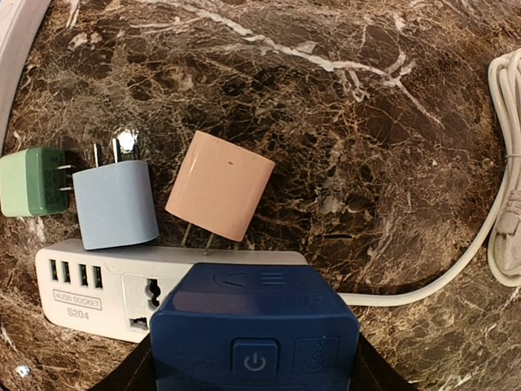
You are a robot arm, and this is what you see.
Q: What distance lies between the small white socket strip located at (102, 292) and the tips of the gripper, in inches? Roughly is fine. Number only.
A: 3
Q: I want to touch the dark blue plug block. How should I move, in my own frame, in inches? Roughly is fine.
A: 0 to the left; 1 up; 1 back
